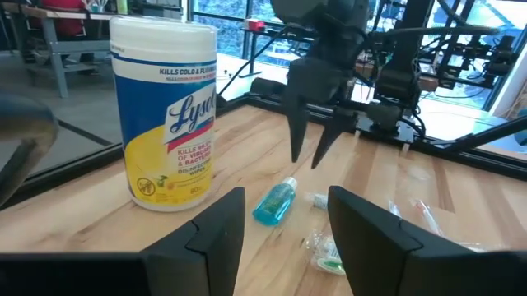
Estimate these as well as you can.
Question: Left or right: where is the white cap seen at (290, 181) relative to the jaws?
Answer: Right.

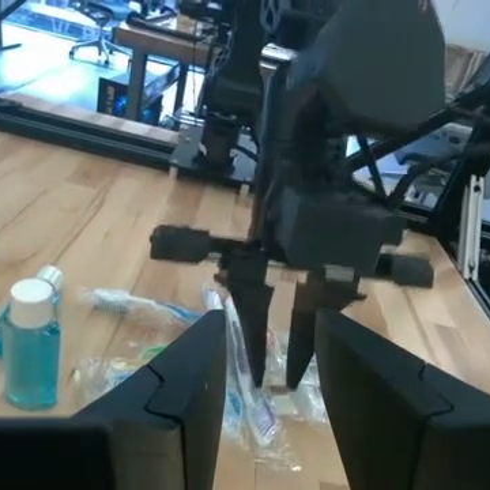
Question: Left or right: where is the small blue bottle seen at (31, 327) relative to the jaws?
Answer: Left.

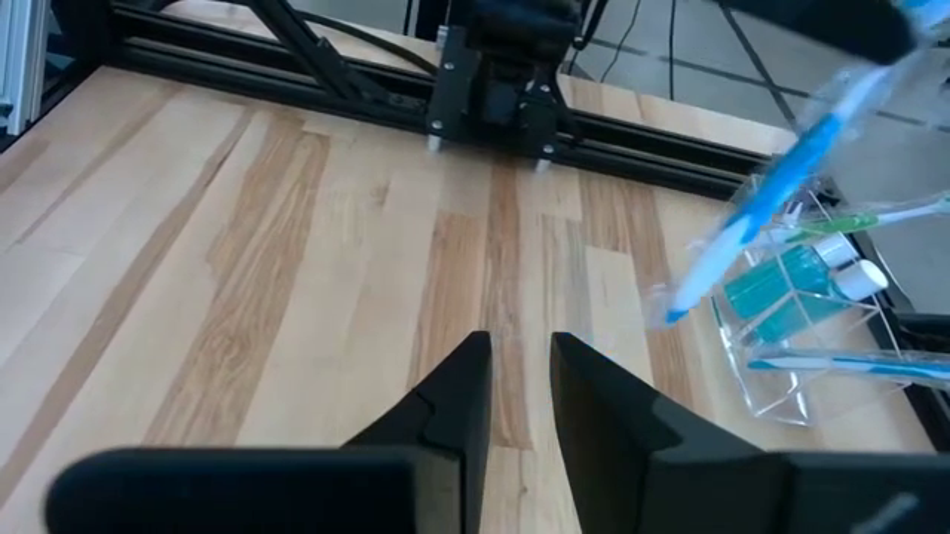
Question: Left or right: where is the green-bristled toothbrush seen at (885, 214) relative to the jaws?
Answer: Right.

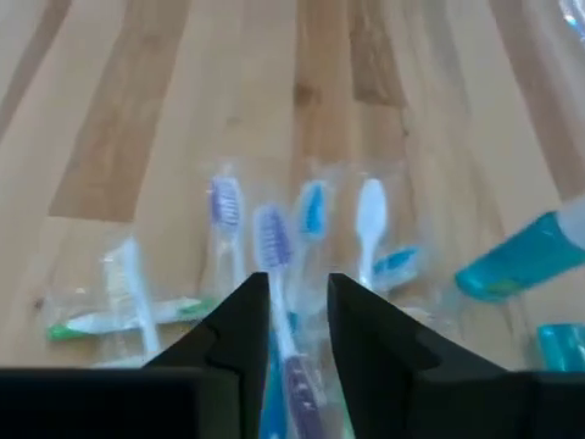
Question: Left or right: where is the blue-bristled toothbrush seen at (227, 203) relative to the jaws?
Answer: Left.

